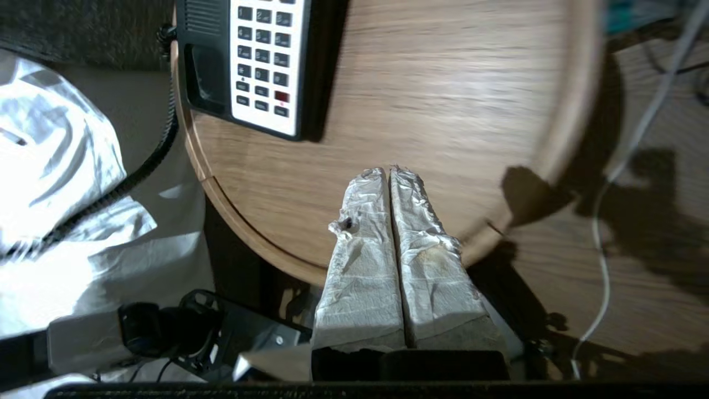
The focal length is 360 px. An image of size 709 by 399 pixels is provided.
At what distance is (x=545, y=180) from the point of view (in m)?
0.241

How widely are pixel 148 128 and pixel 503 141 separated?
66.1 cm

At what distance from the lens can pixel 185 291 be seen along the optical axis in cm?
79.2

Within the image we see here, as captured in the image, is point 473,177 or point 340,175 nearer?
point 473,177

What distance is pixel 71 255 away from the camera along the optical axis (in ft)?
2.025

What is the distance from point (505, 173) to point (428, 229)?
0.599ft

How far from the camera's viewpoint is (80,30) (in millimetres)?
526

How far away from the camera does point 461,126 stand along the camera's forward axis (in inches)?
10.30

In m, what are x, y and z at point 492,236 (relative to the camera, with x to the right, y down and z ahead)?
(0.099, 0.026, 0.261)

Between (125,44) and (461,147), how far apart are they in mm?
601

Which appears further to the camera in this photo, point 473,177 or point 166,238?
point 166,238

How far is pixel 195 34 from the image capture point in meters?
0.317

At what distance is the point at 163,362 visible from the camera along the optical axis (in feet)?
1.894

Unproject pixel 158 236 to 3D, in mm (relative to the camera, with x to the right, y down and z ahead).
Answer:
(-411, 74, 740)

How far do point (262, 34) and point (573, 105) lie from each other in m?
0.226

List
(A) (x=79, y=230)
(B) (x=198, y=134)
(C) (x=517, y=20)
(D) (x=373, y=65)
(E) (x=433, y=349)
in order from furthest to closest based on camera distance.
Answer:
1. (A) (x=79, y=230)
2. (B) (x=198, y=134)
3. (D) (x=373, y=65)
4. (C) (x=517, y=20)
5. (E) (x=433, y=349)

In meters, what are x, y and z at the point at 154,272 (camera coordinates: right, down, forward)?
(-0.411, 0.146, 0.726)

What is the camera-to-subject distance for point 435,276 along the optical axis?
0.084m

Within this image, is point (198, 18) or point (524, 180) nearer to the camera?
point (524, 180)

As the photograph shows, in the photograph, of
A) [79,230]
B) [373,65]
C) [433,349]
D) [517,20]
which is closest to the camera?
[433,349]

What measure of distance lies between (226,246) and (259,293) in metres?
0.246

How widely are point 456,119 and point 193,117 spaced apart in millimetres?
281

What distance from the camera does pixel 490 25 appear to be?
23.2cm
